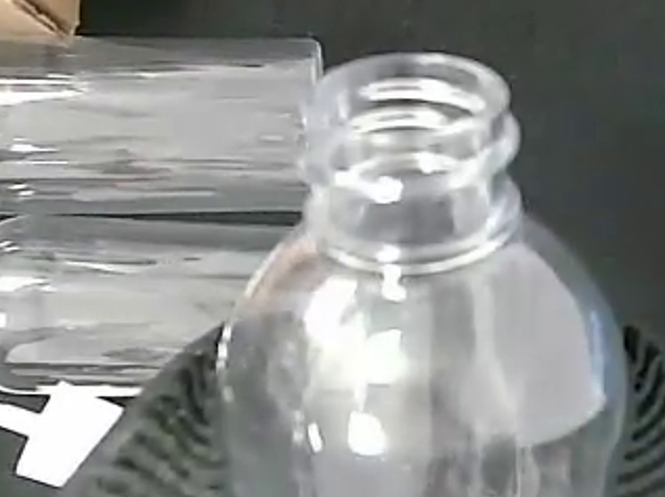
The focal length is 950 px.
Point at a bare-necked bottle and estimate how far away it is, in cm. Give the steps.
Pixel: (47, 303)
Edges: (74, 381), (77, 218)
Span in the image = √((77 - 74)² + (381 - 218)²) = 163 px
Real span ≈ 3.8 cm
Depth = focal length · real span / span in the image = 950 · 3.8 / 163 = 22.1 cm
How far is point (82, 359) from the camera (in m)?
0.219
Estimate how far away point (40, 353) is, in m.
0.216
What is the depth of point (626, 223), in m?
0.266
